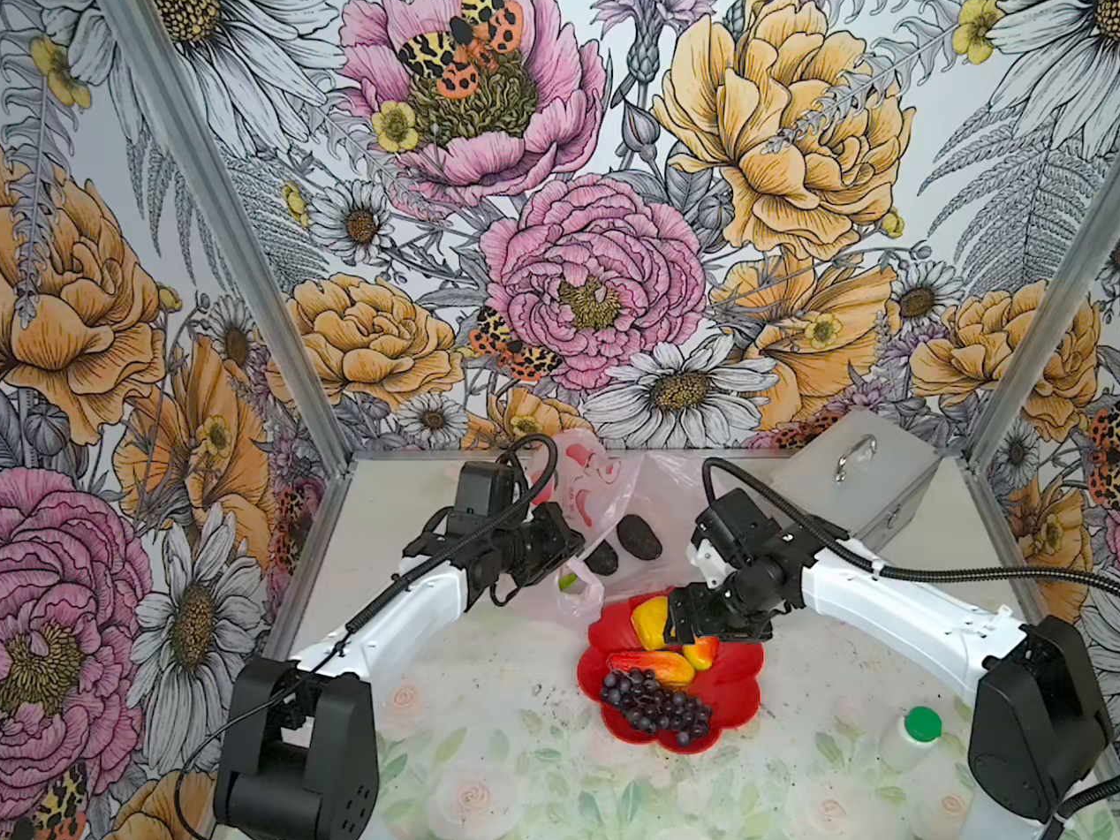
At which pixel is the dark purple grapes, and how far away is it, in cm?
(647, 704), 87.3 cm
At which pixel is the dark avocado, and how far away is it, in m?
(633, 532), 1.085 m
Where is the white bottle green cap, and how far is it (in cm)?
(904, 747), 81.9 cm
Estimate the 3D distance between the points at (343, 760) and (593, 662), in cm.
50.3
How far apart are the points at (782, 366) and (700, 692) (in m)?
0.574
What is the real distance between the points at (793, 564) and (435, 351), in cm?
76.6
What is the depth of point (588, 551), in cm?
90.8
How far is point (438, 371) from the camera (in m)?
1.155
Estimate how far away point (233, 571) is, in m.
0.961
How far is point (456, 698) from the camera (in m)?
0.936
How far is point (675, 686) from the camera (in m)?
0.936
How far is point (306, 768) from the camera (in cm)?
45.6
